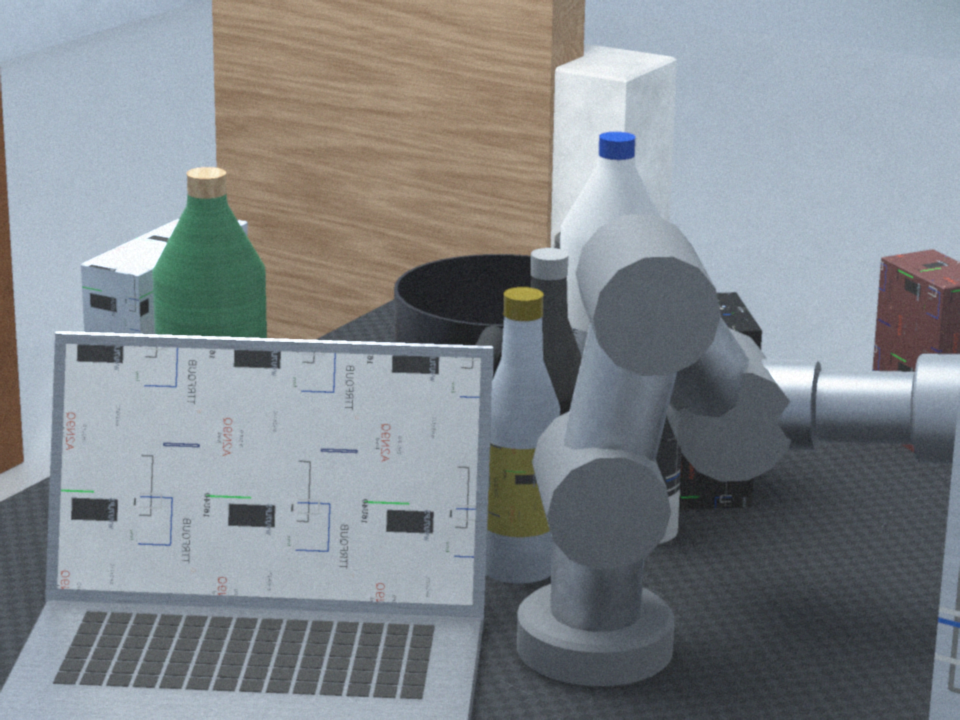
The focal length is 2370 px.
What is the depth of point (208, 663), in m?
1.71
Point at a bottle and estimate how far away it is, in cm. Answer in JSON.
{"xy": [517, 444], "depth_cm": 182.5}
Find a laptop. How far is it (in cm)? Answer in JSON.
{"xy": [261, 531], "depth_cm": 179.4}
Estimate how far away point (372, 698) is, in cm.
166.8
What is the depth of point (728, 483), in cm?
199.7
